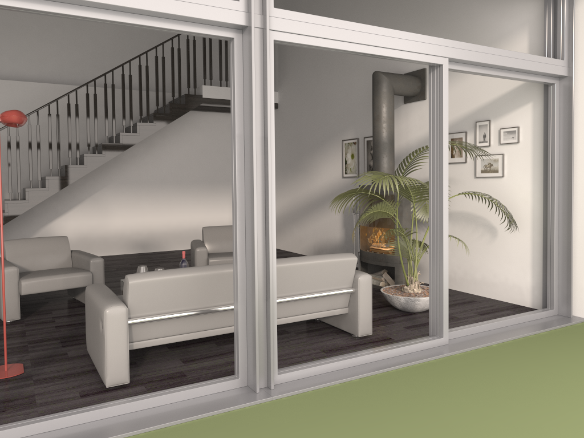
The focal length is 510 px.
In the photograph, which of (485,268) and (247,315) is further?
(485,268)

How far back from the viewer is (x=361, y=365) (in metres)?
3.48

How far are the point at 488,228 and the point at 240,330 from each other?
3452 millimetres

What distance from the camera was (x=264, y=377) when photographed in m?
3.12

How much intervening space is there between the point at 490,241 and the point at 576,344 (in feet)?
5.49

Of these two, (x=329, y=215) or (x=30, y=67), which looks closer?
(x=329, y=215)

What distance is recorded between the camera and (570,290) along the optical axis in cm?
462

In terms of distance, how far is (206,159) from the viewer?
9.97 m

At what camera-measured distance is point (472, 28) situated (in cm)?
561

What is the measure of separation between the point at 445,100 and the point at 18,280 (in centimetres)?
411

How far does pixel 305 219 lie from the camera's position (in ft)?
29.0

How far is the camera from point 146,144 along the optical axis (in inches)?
369

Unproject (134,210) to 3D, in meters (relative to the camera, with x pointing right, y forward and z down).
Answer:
(-2.89, 9.31, 0.20)

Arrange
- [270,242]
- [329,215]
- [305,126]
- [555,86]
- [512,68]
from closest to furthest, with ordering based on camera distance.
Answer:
[270,242] → [512,68] → [555,86] → [329,215] → [305,126]

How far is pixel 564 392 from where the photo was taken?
10.1ft

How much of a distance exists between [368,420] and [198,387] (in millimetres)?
1004

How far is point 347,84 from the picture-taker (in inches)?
302

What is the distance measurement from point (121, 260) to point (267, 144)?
6194 millimetres

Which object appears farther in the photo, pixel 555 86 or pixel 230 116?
pixel 230 116

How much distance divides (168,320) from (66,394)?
74cm

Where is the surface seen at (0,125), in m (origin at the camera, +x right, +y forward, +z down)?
(-4.74, 8.22, -1.20)

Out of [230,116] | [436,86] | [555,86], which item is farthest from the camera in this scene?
[230,116]

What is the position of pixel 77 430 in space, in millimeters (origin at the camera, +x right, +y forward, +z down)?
(-1110, 2613, 1194)
